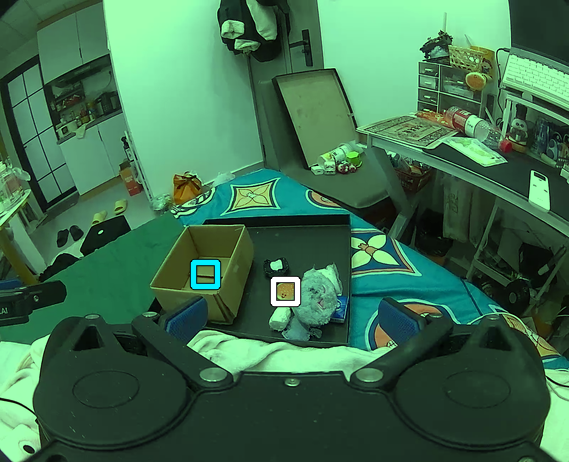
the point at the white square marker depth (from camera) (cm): 47.7
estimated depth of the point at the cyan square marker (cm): 55.8
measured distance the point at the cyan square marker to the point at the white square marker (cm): 19.7
